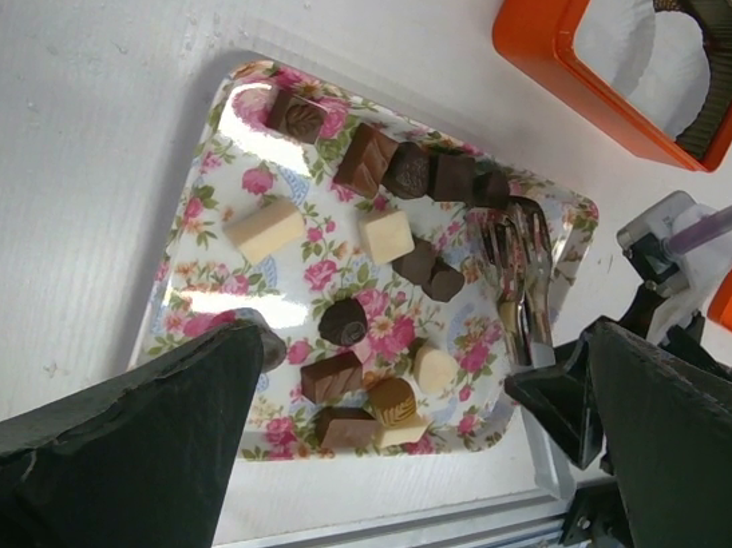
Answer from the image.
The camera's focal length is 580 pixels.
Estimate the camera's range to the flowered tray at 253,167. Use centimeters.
28.9 cm, roughly.
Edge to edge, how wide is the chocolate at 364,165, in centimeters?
I'd estimate 2.3 cm.
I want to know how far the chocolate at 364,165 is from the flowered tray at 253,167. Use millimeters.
Looks like 57 mm.
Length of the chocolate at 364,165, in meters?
around 0.033 m
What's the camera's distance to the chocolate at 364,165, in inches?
Close to 12.2 in.
